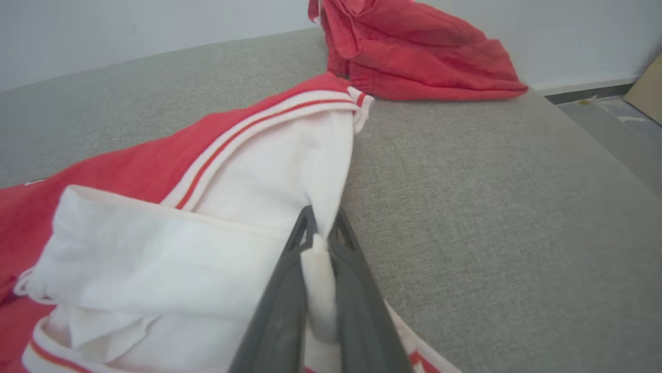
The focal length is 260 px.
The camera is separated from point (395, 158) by 16.7 centimeters.
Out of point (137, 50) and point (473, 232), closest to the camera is point (473, 232).
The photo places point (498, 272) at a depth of 12.1 centimeters.
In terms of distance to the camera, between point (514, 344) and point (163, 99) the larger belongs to point (163, 99).
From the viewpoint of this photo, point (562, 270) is 12.1 centimeters away.
